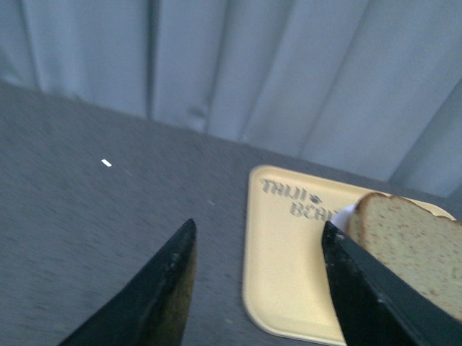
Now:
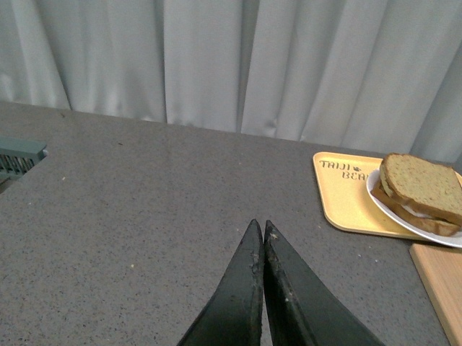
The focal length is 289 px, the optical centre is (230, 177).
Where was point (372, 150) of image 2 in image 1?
[343, 168]
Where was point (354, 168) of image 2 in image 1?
[312, 197]
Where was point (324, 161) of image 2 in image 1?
[268, 182]
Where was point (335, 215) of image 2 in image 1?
[262, 298]
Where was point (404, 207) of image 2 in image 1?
hidden
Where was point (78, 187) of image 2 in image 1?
out of view
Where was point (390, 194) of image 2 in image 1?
hidden
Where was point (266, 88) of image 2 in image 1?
[188, 53]
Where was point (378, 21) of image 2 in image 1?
out of view
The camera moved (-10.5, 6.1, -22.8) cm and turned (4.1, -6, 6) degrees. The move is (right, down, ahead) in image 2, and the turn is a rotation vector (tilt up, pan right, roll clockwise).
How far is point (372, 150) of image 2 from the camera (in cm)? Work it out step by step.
Match in image 1: (343, 168)
Lens distortion: small
Corrected for the turn = (343, 168) rotated by (-4.1, 6, -6) degrees = (379, 175)
Parallax in y = 175 − 150 = 25 px
Pixels from centre = 175 − 177 = -2 px
Depth = (focal length × move down − pixels from centre × move ahead) ÷ parallax = (289 × 6.1 − (-2) × (-22.8)) ÷ 25 = (1762.9 − 45.6) ÷ 25 = 1717.3 ÷ 25 = 68.7 cm
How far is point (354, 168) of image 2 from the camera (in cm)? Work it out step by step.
Match in image 1: (312, 197)
Lens distortion: small
Corrected for the turn = (312, 197) rotated by (-4.1, 6, -6) degrees = (349, 208)
Parallax in y = 208 − 168 = 40 px
Pixels from centre = 208 − 177 = 31 px
Depth = (focal length × move down − pixels from centre × move ahead) ÷ parallax = (289 × 6.1 − 31 × (-22.8)) ÷ 40 = (1762.9 − (-706.8)) ÷ 40 = 2469.7 ÷ 40 = 61.7 cm
